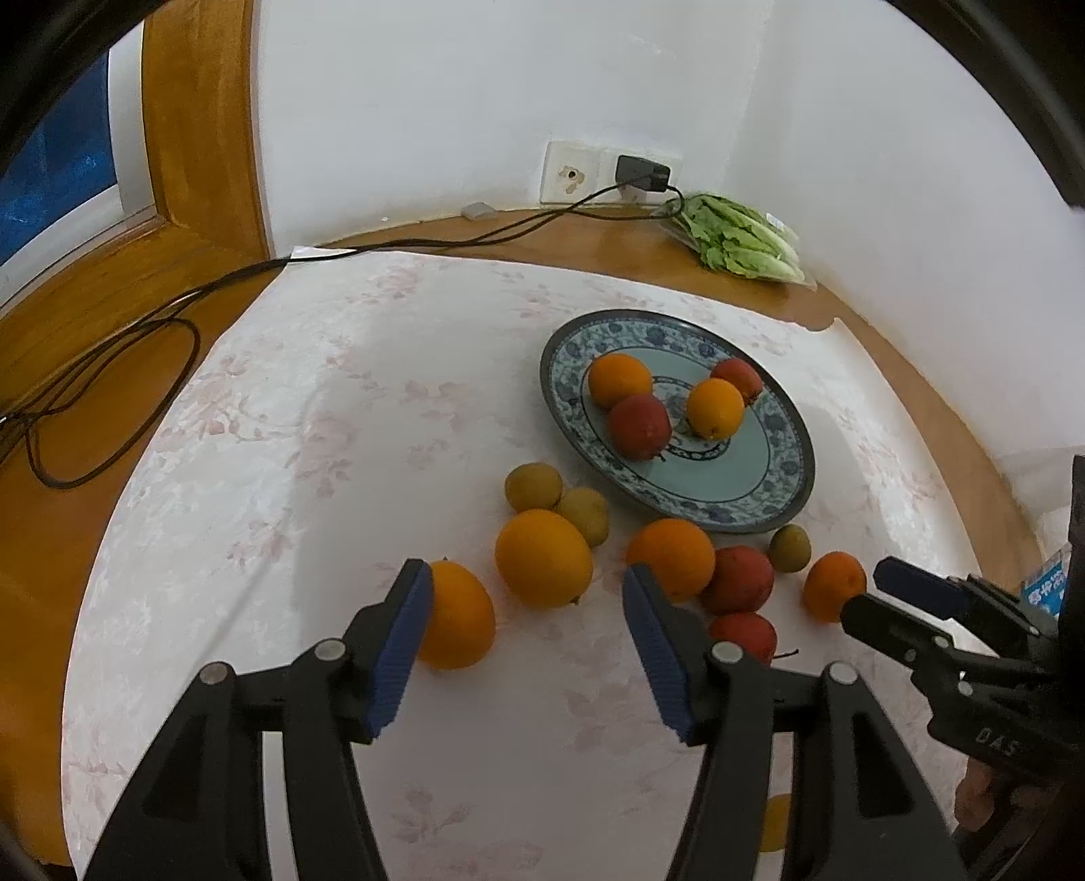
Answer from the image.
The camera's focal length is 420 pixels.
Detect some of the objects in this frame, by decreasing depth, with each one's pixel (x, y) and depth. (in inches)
- white wall socket: [572, 171], 17.4 in
- black power plug: [645, 175], 16.9 in
- green leafy vegetable: [730, 236], 16.3 in
- red fruit: [744, 377], 8.9 in
- blue patterned plate: [756, 480], 8.3 in
- orange fruit: [613, 377], 8.1 in
- orange fruit: [715, 408], 8.0 in
- red fruit: [639, 426], 7.4 in
- small green fruit: [534, 485], 6.7 in
- small green fruit: [789, 550], 6.6 in
- small green fruit: [586, 509], 6.5 in
- orange fruit: [837, 577], 5.9 in
- orange fruit: [679, 555], 5.8 in
- red fruit: [742, 580], 5.8 in
- orange fruit: [542, 558], 5.6 in
- red fruit: [756, 635], 5.1 in
- orange fruit: [460, 629], 4.8 in

